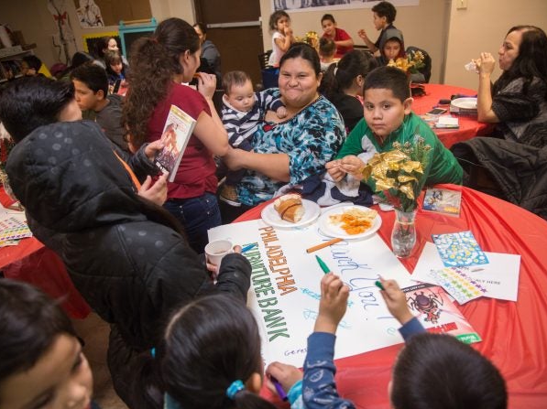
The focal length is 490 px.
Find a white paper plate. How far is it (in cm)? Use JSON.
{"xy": [339, 230], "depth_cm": 183.8}
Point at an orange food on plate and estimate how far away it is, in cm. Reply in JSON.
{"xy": [354, 220], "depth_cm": 188.0}
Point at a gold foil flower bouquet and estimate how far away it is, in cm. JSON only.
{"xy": [399, 173], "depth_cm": 158.5}
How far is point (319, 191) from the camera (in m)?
2.12
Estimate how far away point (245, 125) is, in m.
2.45
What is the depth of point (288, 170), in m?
2.17
